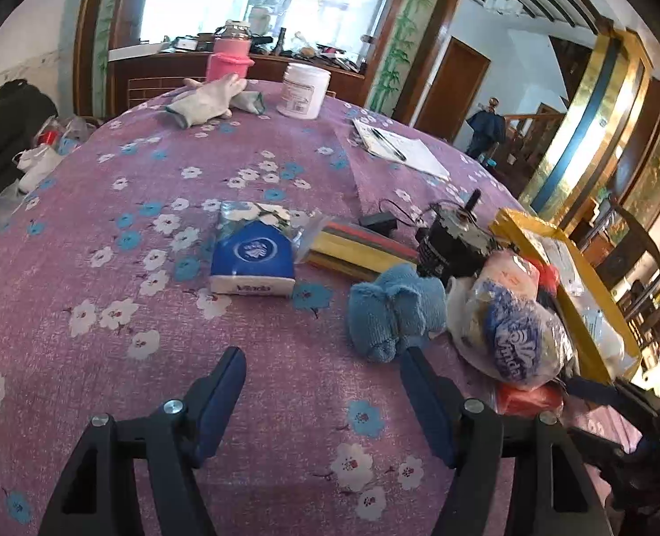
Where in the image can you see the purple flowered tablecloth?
(102,334)
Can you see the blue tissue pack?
Yes.
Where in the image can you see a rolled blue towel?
(391,311)
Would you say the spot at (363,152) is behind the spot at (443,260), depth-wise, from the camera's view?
Yes.
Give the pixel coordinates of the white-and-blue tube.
No white-and-blue tube visible.
